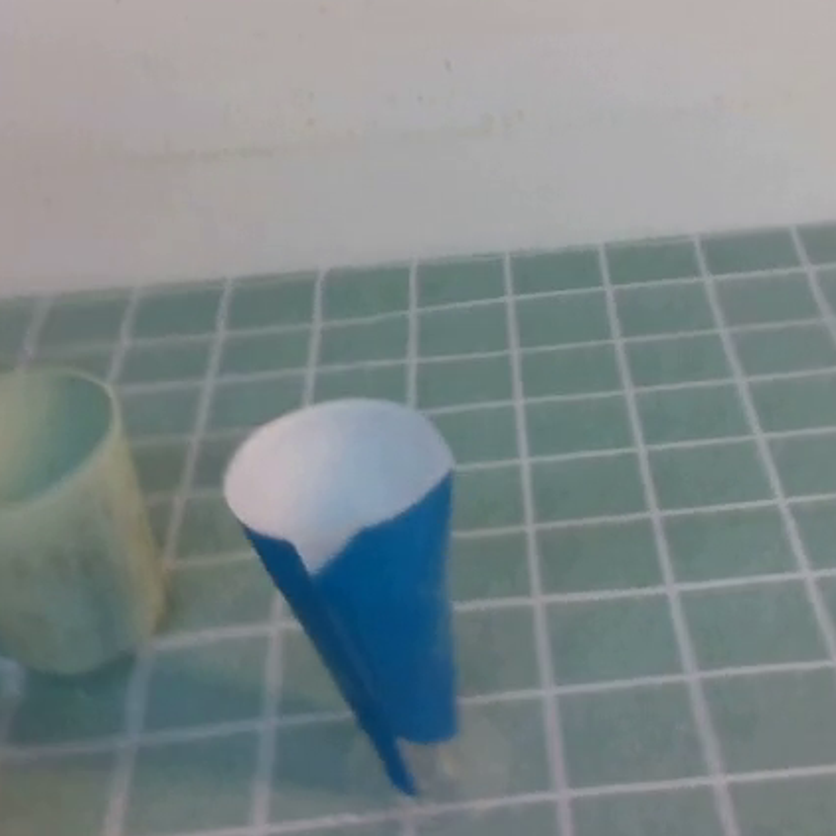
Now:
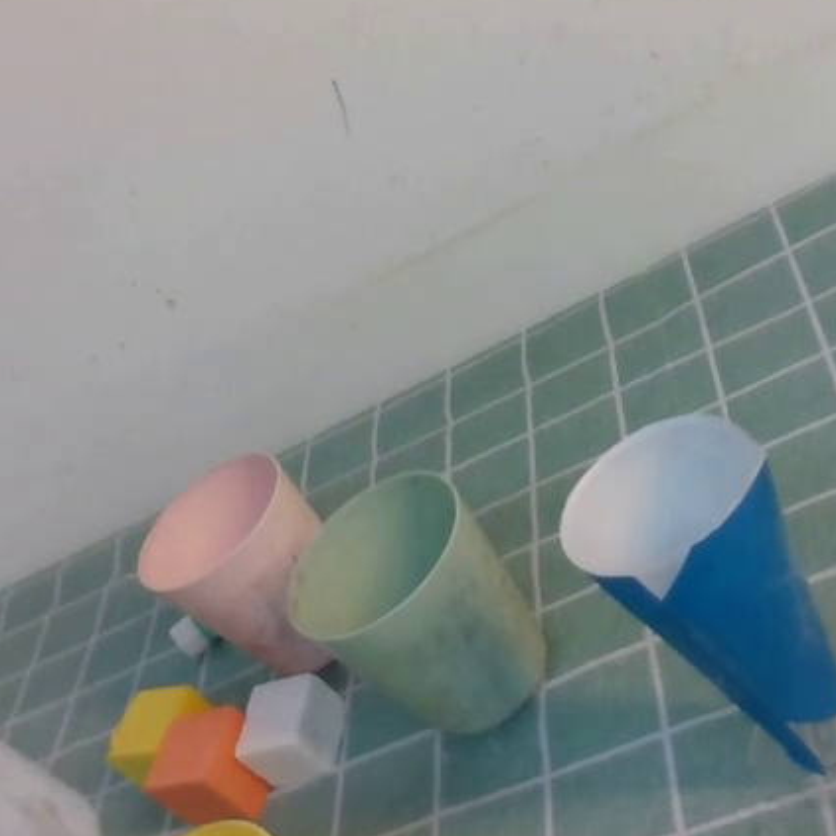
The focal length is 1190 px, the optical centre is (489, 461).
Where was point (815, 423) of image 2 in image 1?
[491, 463]
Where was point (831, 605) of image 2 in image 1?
[462, 637]
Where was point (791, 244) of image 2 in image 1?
[514, 294]
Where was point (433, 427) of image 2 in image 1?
[104, 341]
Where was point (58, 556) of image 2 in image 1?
out of view
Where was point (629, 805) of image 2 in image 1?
[204, 783]
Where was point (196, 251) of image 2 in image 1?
out of view
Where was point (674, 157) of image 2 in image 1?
[436, 170]
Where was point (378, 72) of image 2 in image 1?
out of view
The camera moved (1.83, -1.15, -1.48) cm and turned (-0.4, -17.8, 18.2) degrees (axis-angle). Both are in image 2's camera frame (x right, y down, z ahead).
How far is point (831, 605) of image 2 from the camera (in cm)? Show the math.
Match in image 1: (462, 637)
Lens distortion: small
With the camera's turn undone = (462, 637) rotated by (0.4, 17.8, -18.2) degrees = (894, 576)
Shift in x = 894 − 831 = 63 px
Pixels from centre = 894 − 489 = 405 px
Depth = (focal length × move right − pixels from centre × move ahead) / shift = (1190 × 1.83 − 405 × (-1.48)) / 63 = (2177.7 − (-599.4)) / 63 = 2777.1 / 63 = 44.1 cm
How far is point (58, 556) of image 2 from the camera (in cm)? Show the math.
Match in image 1: out of view, so can't triangulate
Depth by eye ≈ 78.2 cm
